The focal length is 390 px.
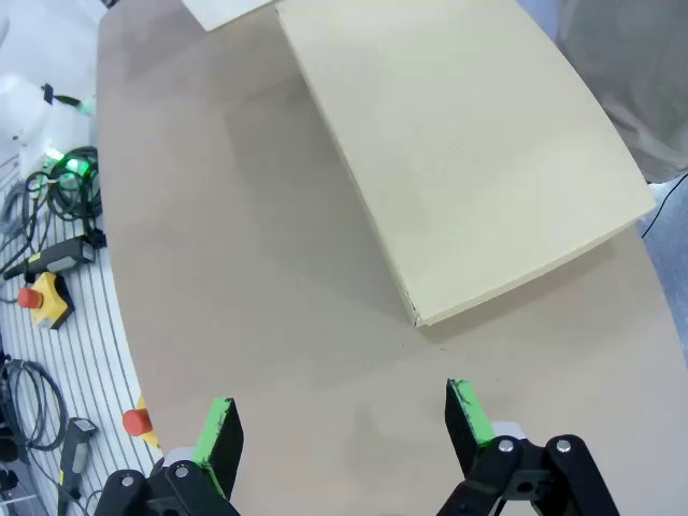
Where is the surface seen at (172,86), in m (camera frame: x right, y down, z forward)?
(-0.247, -0.264, 0.490)

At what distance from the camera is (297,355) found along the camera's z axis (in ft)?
1.26

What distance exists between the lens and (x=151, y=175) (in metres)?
0.46

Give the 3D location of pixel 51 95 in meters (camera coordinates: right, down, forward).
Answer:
(-0.560, -0.333, 0.548)

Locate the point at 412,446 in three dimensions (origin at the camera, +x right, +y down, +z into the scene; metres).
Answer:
(0.068, 0.173, 0.349)

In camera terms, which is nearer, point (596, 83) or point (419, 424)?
point (419, 424)

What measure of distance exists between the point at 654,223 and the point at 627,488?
1296 millimetres

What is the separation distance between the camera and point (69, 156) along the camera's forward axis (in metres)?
0.61

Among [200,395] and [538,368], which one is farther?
[200,395]

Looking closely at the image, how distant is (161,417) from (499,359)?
1.225 ft

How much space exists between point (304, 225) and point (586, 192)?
274 millimetres

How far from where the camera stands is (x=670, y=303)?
1.09 metres

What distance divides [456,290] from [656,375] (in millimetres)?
287

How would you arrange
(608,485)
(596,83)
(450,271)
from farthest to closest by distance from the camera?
1. (596,83)
2. (608,485)
3. (450,271)

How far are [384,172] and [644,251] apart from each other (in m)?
0.31

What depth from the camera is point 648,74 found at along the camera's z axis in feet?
1.11

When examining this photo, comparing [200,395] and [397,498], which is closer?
[397,498]

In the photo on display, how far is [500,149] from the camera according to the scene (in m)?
0.27

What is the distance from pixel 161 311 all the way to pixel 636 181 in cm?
49.2

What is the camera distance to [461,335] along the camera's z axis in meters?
0.36

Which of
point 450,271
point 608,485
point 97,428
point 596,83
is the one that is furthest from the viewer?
point 97,428

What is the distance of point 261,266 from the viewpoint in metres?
0.41

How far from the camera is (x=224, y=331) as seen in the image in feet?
1.32
